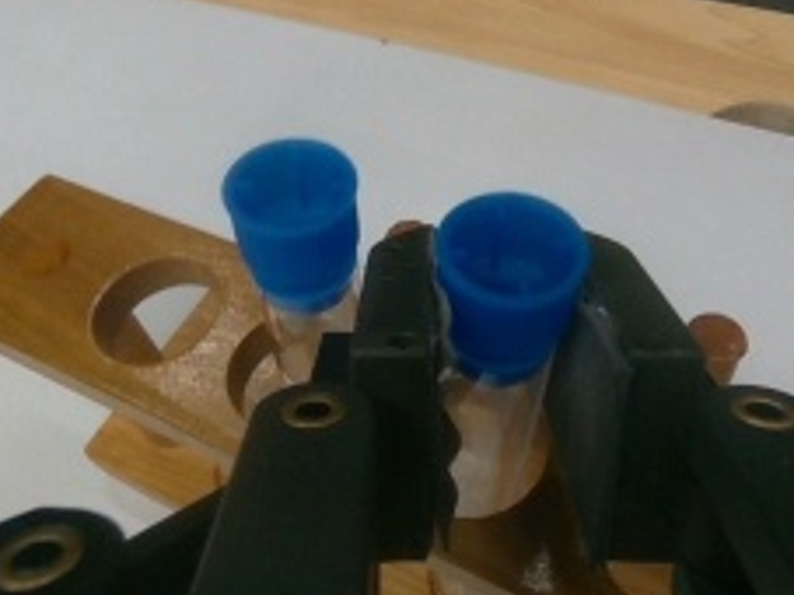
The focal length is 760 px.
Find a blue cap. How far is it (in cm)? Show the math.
Location: (292, 180)
Endpoints: (292, 141), (292, 309)
Span in pixels = 309 − 141 = 168 px
Physical span ≈ 1.9 cm
Depth = focal length × physical span / span in pixels = 760 × 1.9 / 168 = 8.6 cm
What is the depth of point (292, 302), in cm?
8.8
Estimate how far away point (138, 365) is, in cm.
12.5
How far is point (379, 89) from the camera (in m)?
0.294
